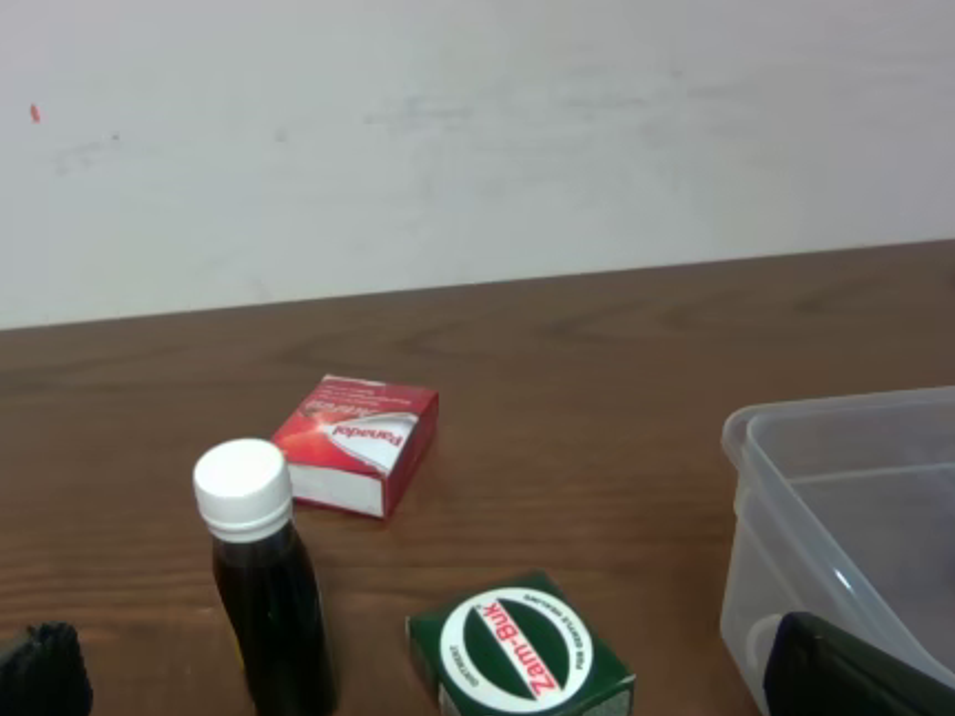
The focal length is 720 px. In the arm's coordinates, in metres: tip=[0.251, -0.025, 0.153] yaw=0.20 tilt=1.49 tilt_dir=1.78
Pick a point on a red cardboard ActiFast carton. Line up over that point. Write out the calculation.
Red cardboard ActiFast carton: pixel (351, 440)
Where the gripper would land: below the image
Offset right in the image ≈ -0.035 m
Offset up in the image ≈ 0.244 m
Image right, in the arm's axes = (cos(yaw), sin(yaw)) = (cos(0.20), sin(0.20)) = (0.980, 0.199)
Image up, in the arm's axes = (-sin(yaw), cos(yaw)) = (-0.199, 0.980)
Move = offset right × image right + offset up × image up = -0.035 × (0.980, 0.199) + 0.244 × (-0.199, 0.980) = (-0.083, 0.232) m
Goal = tip + move = (0.251, -0.025) + (-0.083, 0.232) = (0.168, 0.207) m
Distance to move = √((-0.083)² + 0.232²) = 0.246 m
Lined up already (within 0.02 m)? 0.246 ≥ 0.02, so no
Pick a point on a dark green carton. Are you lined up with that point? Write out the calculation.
Dark green carton: pixel (528, 679)
Where the gripper would land: below the image
Offset right in the image ≈ 0.037 m
Offset up in the image ≈ 0.102 m
Image right, in the arm's axes = (cos(yaw), sin(yaw)) = (cos(0.20), sin(0.20)) = (0.980, 0.199)
Image up, in the arm's axes = (-sin(yaw), cos(yaw)) = (-0.199, 0.980)
Move = offset right × image right + offset up × image up = 0.037 × (0.980, 0.199) + 0.102 × (-0.199, 0.980) = (0.016, 0.107) m
Goal = tip + move = (0.251, -0.025) + (0.016, 0.107) = (0.267, 0.082) m
Distance to move = √(0.016² + 0.107²) = 0.108 m
Lined up (within 0.02 m)? 0.108 ≥ 0.02, so no
